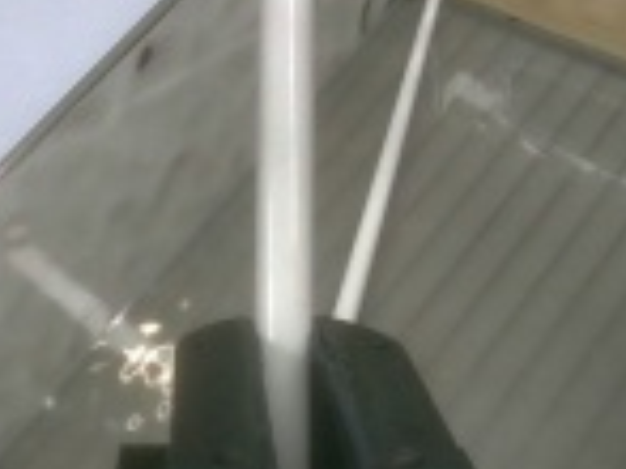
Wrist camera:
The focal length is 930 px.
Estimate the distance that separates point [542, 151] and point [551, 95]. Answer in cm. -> 2.0
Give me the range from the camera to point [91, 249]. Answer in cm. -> 23.7
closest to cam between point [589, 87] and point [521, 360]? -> point [521, 360]
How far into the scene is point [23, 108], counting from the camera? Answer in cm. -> 31.1
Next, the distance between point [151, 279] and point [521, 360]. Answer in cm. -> 10.3
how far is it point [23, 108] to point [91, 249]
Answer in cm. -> 9.7
